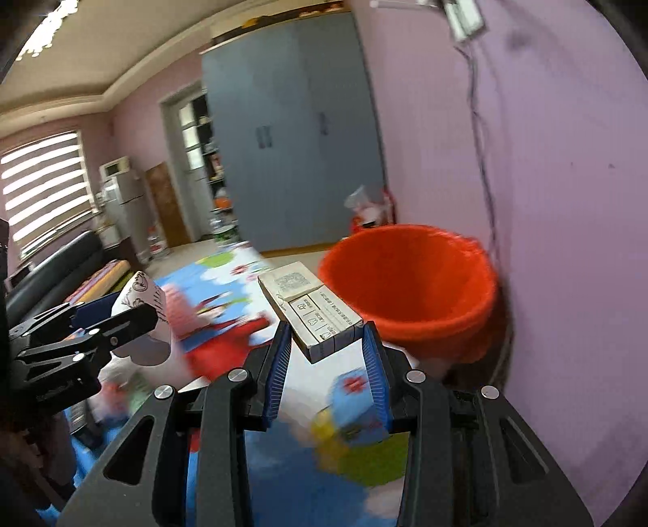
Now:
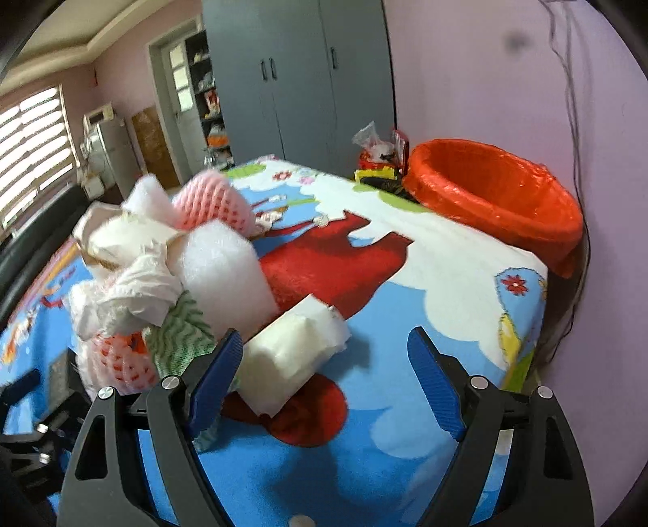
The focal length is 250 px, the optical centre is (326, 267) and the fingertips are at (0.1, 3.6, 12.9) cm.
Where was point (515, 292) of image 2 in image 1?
[349, 390]
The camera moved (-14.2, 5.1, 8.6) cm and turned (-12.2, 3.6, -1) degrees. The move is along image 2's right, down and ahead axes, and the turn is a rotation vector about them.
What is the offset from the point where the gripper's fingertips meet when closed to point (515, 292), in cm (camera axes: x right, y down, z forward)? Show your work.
In image 1: (349, 390)
Lens distortion: too large to triangulate
Depth ≈ 15.4 cm
Right of the camera ≈ 14.8 cm
Down from the camera ≈ 2.0 cm
From the fingertips = (right, down, depth) − fingertips = (14.8, 2.0, 15.4) − (0.1, 3.6, 12.9) = (14.7, -1.6, 2.5) cm
Would the fingertips close on that exact spot? no
